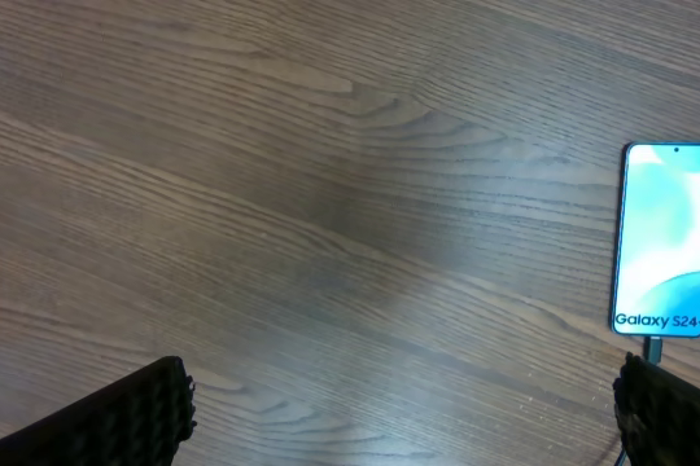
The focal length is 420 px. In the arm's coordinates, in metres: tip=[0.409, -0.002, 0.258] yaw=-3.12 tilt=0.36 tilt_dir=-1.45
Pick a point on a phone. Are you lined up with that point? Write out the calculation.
Phone: pixel (672, 179)
Going straight down, the gripper lands at: (402, 244)
Offset right in the image ≈ 0.213 m
Offset up in the image ≈ 0.056 m
Image right, in the arm's axes = (cos(yaw), sin(yaw)) = (cos(-3.12), sin(-3.12)) = (-1.000, -0.022)
Image up, in the arm's axes = (-sin(yaw), cos(yaw)) = (0.022, -1.000)
Move = offset right * image right + offset up * image up = 0.213 * (-1.000, -0.022) + 0.056 * (0.022, -1.000) = (-0.212, -0.061) m
Goal = tip + move = (0.409, -0.002) + (-0.212, -0.061) = (0.197, -0.063) m
Length of the move = sqrt((-0.212)^2 + (-0.061)^2) = 0.221 m
Lined up (within 0.02 m)? 0.221 >= 0.02, so no
